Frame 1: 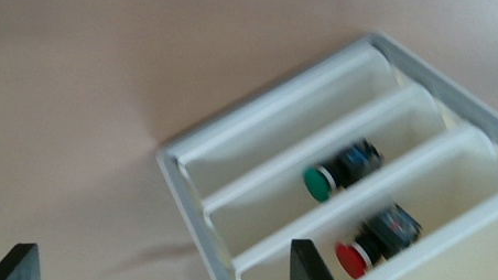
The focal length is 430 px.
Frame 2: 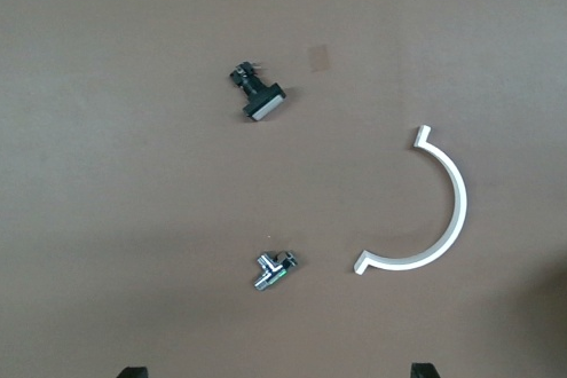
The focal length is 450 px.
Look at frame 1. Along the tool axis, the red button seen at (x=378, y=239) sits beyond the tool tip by 23.2 centimeters.
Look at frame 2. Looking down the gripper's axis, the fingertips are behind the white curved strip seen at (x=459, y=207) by 36.8 centimeters.
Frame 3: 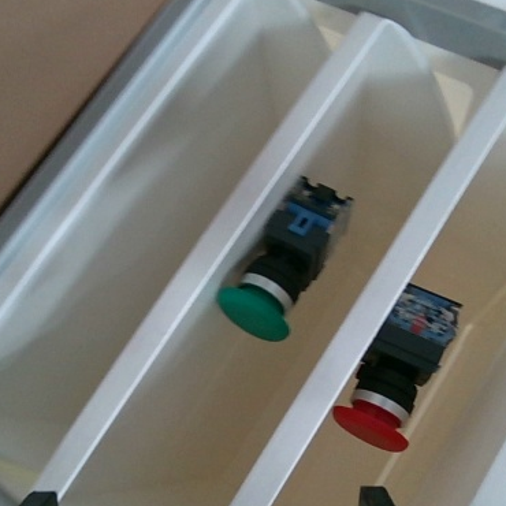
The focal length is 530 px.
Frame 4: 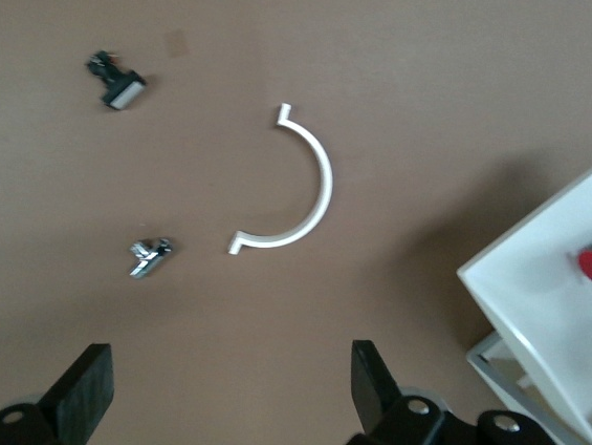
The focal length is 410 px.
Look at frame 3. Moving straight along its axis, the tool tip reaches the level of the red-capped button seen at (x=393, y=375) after 9.1 centimeters.
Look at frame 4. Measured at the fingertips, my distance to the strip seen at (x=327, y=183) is 35.8 centimeters.
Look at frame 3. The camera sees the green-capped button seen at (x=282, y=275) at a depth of 24.8 centimeters.
